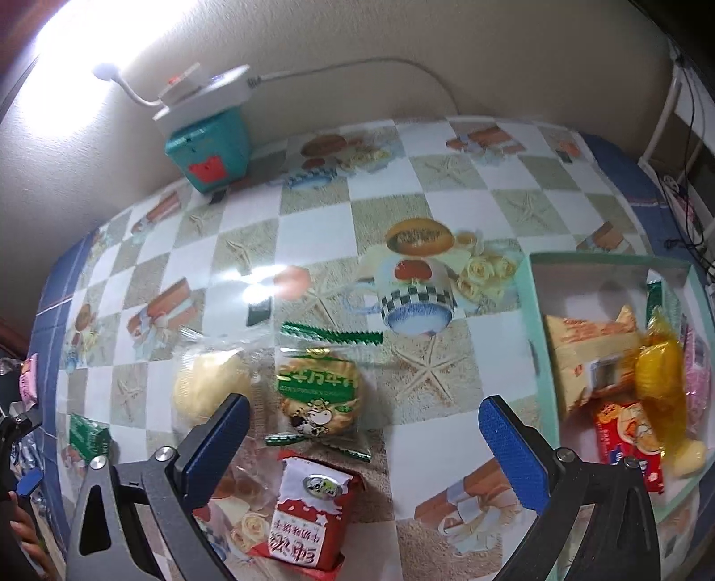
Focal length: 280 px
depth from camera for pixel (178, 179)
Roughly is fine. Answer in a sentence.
The z-distance from the camera to pixel (178, 179) is 30 cm.
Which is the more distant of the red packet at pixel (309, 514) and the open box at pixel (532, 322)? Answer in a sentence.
In this photo, of the red packet at pixel (309, 514) and the open box at pixel (532, 322), the more distant one is the open box.
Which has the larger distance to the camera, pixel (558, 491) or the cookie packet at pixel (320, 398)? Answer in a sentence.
Of the two, pixel (558, 491) and the cookie packet at pixel (320, 398), the farther is the cookie packet at pixel (320, 398).
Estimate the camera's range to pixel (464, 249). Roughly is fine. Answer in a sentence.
Along the camera's viewing axis, pixel (464, 249) is 20 cm out.
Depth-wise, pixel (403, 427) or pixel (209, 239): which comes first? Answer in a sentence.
Comparing how far pixel (403, 427) and pixel (209, 239) are from the camera, the nearer is pixel (403, 427).
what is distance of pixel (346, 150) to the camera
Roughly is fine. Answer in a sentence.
Looking through the camera, pixel (346, 150) is about 27 cm away.
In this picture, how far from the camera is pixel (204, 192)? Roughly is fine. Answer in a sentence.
From where the picture was taken, pixel (204, 192) is about 28 cm away.
